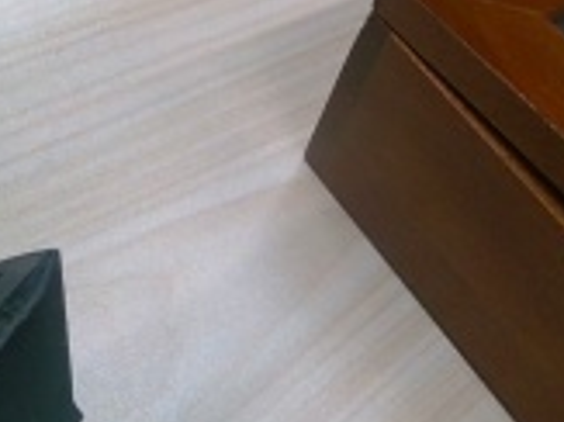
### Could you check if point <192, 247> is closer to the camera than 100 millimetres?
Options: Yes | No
No

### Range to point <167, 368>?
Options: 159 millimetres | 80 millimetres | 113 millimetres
159 millimetres

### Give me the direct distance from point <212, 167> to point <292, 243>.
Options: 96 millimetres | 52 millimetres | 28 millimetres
28 millimetres

